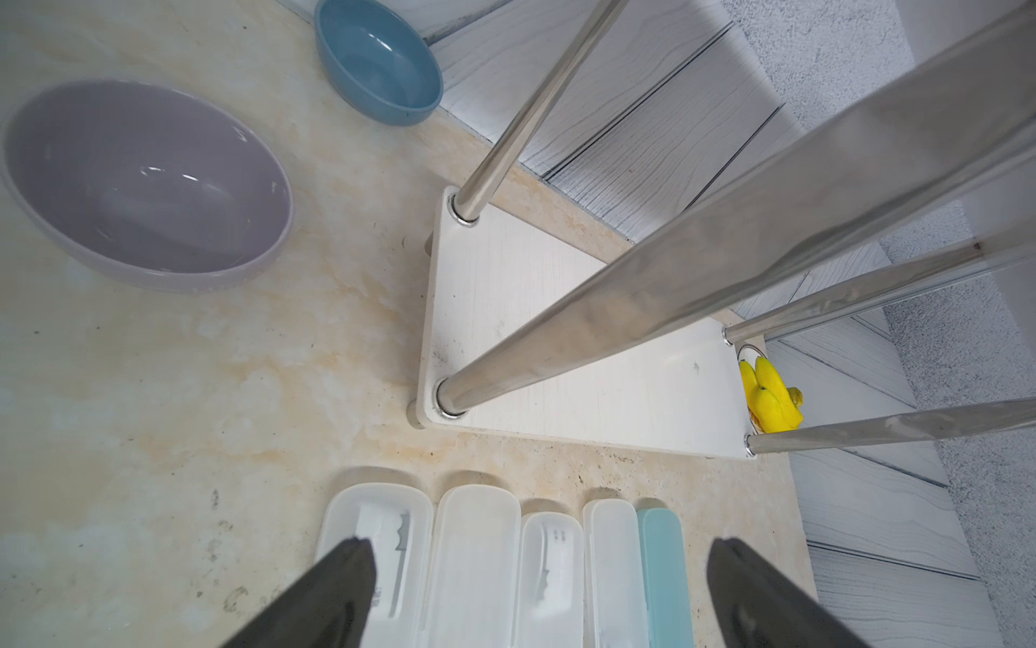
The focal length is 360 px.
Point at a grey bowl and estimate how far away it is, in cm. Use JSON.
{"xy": [146, 184], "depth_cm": 22.4}
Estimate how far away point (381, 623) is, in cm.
24.8
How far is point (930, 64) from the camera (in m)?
0.07
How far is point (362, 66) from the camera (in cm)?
36.7
